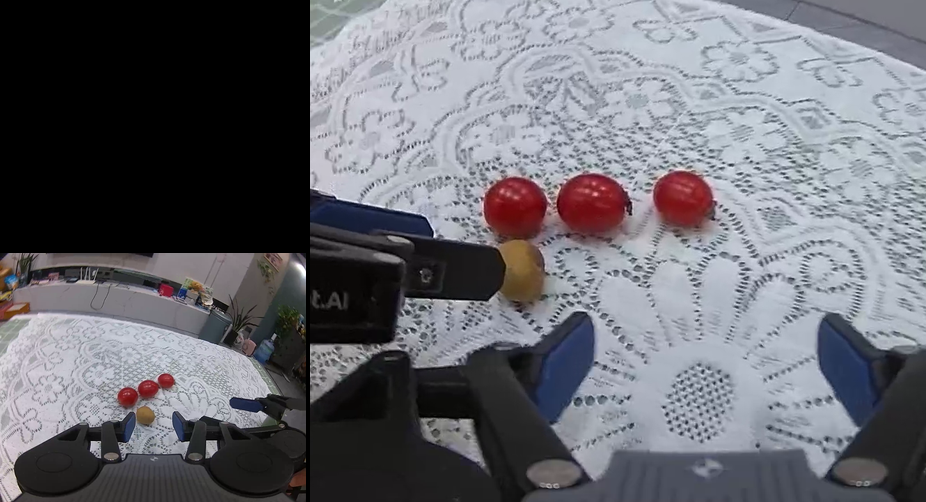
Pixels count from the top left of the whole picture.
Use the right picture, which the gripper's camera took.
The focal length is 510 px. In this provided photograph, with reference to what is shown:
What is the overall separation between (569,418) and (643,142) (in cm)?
17.5

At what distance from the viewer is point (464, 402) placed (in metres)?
0.092

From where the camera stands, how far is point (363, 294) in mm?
104

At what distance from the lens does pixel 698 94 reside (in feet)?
1.133

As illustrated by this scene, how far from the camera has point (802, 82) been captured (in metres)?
0.351

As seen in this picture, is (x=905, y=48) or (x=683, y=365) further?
(x=905, y=48)

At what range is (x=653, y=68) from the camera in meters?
0.366

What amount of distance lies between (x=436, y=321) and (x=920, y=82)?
1.285 ft

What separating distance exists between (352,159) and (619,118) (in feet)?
0.600

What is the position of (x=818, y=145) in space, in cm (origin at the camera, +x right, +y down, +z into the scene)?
(12.7, -6.6, 31.0)

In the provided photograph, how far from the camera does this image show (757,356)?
0.223 metres

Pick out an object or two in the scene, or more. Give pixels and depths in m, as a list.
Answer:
- brown fruit (525, 270): 0.231 m

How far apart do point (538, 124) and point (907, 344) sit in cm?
25.3

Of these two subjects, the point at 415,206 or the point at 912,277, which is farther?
the point at 415,206

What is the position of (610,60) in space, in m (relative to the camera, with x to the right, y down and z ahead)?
(-0.008, -0.141, 0.375)

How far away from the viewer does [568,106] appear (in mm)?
339

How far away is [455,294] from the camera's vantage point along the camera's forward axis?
159mm

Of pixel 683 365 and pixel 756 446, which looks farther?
pixel 683 365
